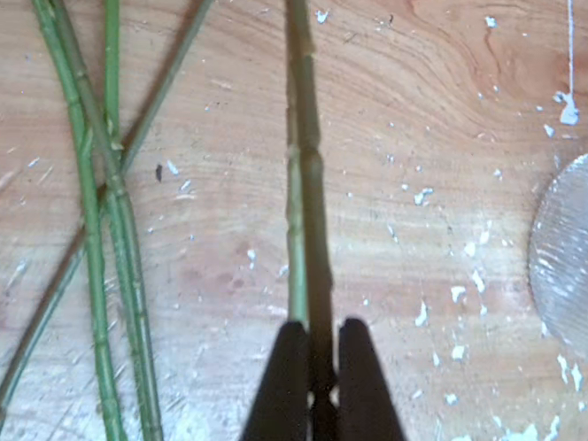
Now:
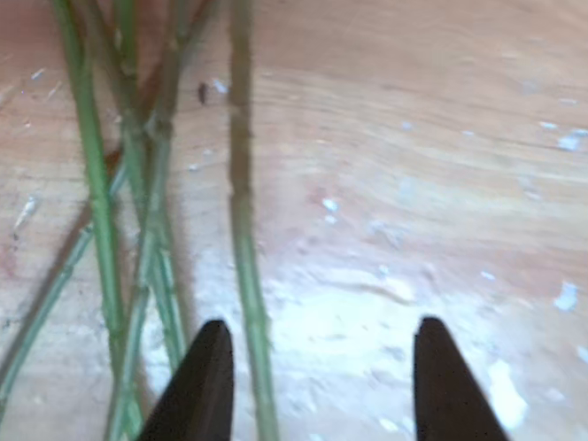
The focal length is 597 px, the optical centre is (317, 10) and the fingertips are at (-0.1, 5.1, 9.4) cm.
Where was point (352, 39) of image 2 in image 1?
[268, 129]
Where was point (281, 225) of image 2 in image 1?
[215, 272]
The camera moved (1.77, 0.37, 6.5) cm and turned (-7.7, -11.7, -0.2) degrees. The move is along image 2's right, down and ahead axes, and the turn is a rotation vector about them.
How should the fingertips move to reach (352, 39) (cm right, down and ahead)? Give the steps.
In image 1: (268, 129)
Lens distortion: small
Corrected for the turn = (268, 129) rotated by (7.7, 11.7, 0.2) degrees = (390, 47)
Parallax in x = 390 − 352 = 38 px
Pixels from centre = 390 − 317 = 73 px
Depth = (focal length × move right − pixels from centre × move ahead) ÷ parallax = (597 × 1.77 − 73 × 6.5) ÷ 38 = (1056.69 − 474.5) ÷ 38 = 582.19 ÷ 38 = 15.3 cm
Right of the camera = (x − centre x) × depth ÷ focal length = (352 − 317) × 15.3 ÷ 597 = 0.9 cm
Down from the camera = (y − centre y) × depth ÷ focal length = (39 − 10) × 15.3 ÷ 597 = 0.7 cm
From the fingertips = (right, down, depth) − fingertips = (0.9, 0.7, 15.3) − (-0.1, 5.1, 9.4) = (1.0, -4.4, 5.9) cm
Would the fingertips close on that exact spot? no
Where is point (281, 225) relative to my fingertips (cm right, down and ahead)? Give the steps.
In image 1: (215, 272)
Lens distortion: small
Corrected for the turn = (215, 272) rotated by (7.7, 11.7, 0.2) degrees = (339, 178)
Parallax in x = 339 − 281 = 58 px
Pixels from centre = 339 − 317 = 22 px
Depth = (focal length × move right − pixels from centre × move ahead) ÷ parallax = (597 × 1.77 − 22 × 6.5) ÷ 58 = (1056.69 − 143) ÷ 58 = 913.69 ÷ 58 = 15.8 cm
Right of the camera ≈ -1.0 cm
Down from the camera ≈ 5.3 cm
From the fingertips = (right, down, depth) − fingertips = (-1.0, 5.3, 15.8) − (-0.1, 5.1, 9.4) = (-0.9, 0.2, 6.4) cm
Would the fingertips close on that exact spot? no
